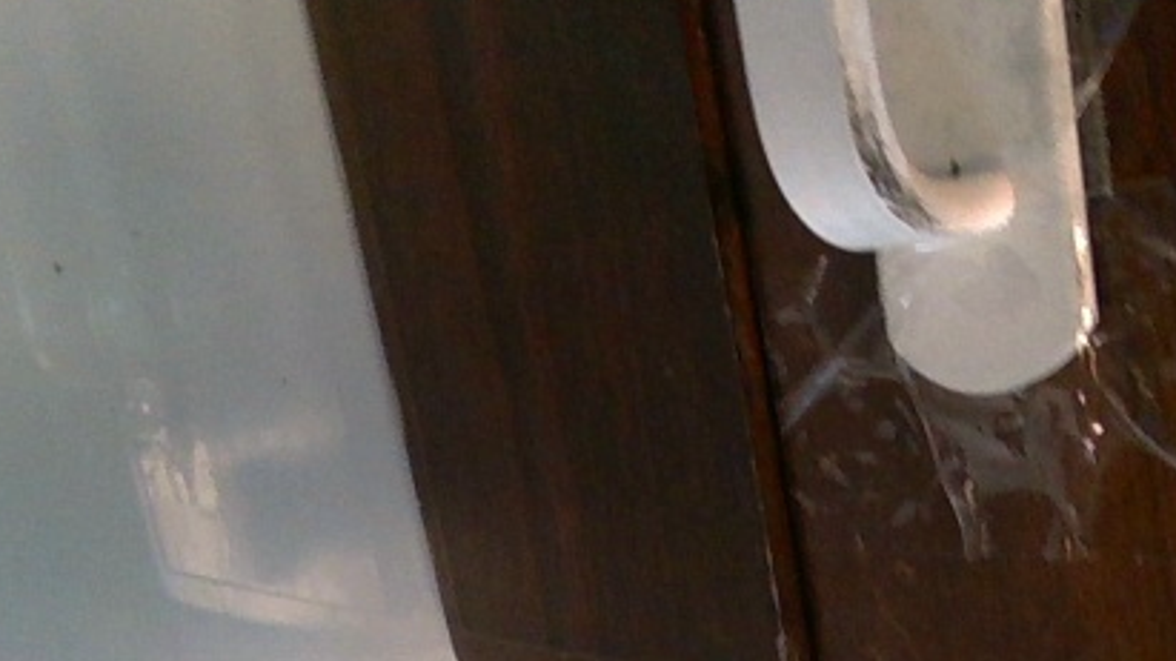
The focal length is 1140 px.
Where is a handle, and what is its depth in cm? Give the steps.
Location: (942, 15)
Edges: (751, 94), (1064, 58)
Size in pixels = √((1064 − 751)² + (94 − 58)²) = 315 px
Actual size ≈ 3.8 cm
Depth = focal length × actual size ÷ size in pixels = 1140 × 3.8 ÷ 315 = 13.8 cm
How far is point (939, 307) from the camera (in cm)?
15.2
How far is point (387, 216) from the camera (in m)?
0.26
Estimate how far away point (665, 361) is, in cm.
19.5
